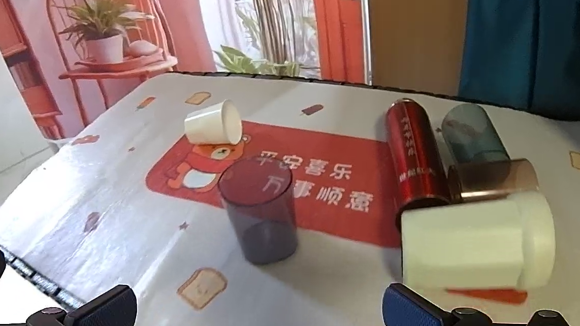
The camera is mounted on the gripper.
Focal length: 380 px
Need depth of the table mat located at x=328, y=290 from the camera.
=> Roughly 352 millimeters from the viewpoint.
Which of these is closer to the viewer: the big white cup located at x=478, y=243 or the small white paper cup located at x=214, y=122?
=> The nearer one is the big white cup.
Looking at the picture, what's the actual width of the small white paper cup located at x=214, y=122?
=> Maybe 57 millimeters.
Does the teal cup located at x=472, y=134 or the brown cup located at x=495, y=177 sit farther from the camera?
=> Looks like the teal cup.
Tell me if the dark translucent cup located at x=259, y=210 would slide into a 40 millimeters opening without touching the sides.
=> no
